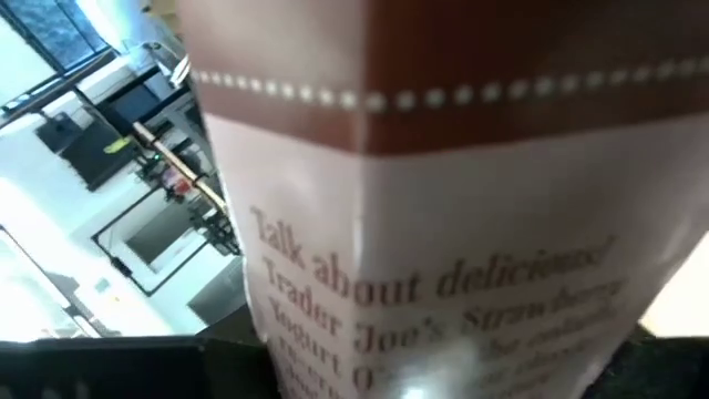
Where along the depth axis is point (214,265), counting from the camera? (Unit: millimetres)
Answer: 3479 mm
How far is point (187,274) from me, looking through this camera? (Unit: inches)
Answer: 132.9 in
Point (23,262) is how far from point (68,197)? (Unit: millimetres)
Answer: 609 mm
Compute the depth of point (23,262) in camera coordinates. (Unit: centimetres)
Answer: 295.2 cm
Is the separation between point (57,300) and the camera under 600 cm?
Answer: yes
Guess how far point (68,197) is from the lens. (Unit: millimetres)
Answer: 3100 mm
